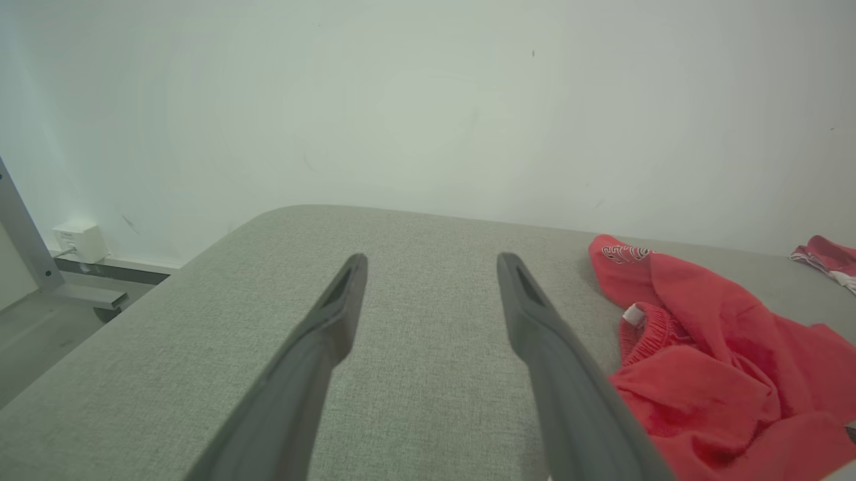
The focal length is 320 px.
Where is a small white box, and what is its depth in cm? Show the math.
Position in the image: (78, 236)
Edges: (74, 223), (88, 263)
Apparent span = √((88 - 74)² + (263 - 223)²) = 42 px
Actual span ≈ 10.2 cm
Distance = focal length · actual span / apparent span = 320 · 10.2 / 42 = 77.7 cm
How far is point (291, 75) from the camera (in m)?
0.572
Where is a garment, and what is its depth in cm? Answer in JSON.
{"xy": [732, 379], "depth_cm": 16.9}
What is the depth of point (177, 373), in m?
0.228
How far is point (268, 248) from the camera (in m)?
0.386
